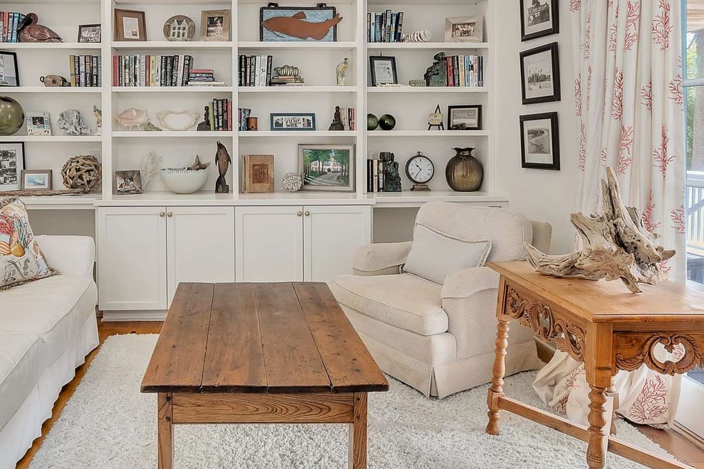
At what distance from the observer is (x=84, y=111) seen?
389 centimetres

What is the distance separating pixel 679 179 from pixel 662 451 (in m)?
1.01

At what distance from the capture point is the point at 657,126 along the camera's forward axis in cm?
262

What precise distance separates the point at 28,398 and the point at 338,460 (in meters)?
1.19

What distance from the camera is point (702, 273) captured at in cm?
265

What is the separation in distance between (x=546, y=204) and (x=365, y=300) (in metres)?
1.29

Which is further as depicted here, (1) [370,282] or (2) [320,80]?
(2) [320,80]

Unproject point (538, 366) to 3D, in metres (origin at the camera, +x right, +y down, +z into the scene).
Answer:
(0.92, 0.66, 3.46)

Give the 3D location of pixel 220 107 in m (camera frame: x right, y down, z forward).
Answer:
(-0.90, -0.86, 3.89)

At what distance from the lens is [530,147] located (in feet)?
12.4

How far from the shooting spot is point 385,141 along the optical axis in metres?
4.38

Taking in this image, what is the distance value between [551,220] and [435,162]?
1.04m

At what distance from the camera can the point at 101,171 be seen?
381cm

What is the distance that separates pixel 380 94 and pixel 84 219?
2292mm

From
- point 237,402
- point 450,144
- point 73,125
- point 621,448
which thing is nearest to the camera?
point 237,402

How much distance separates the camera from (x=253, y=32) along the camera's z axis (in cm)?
408

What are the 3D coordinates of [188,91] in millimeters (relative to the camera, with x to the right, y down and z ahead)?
(-1099, -957, 3810)

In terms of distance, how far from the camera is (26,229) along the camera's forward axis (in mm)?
2897

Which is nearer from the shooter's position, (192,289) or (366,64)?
(192,289)

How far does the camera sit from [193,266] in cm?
380

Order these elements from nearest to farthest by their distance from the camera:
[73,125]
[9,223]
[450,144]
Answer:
[9,223], [73,125], [450,144]

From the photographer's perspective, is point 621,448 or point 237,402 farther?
point 621,448

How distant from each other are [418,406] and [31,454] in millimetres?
1622
